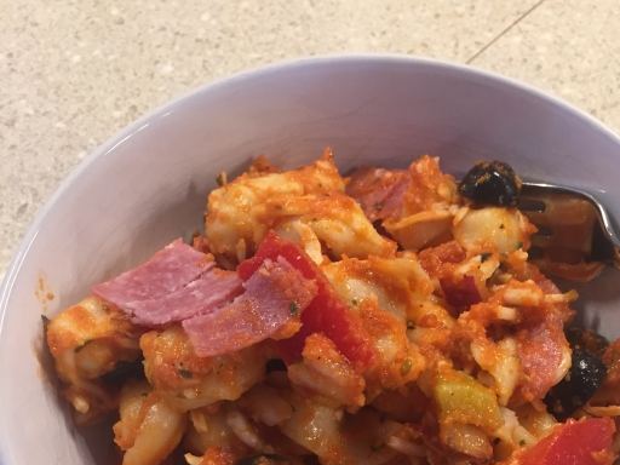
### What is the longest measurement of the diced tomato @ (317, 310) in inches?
Around 1.2 inches.

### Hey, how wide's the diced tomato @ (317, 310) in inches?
Around 0.6 inches.

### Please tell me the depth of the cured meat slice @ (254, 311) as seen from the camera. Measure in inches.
Around 7.7 inches.

